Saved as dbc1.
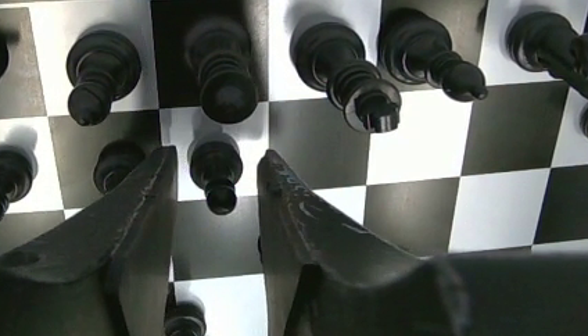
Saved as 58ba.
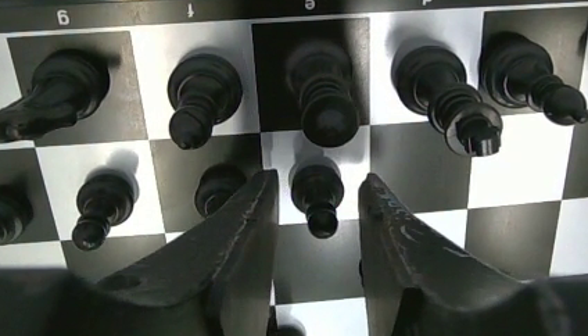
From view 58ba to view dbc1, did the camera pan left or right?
Right.
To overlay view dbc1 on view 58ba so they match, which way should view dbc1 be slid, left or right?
Right.
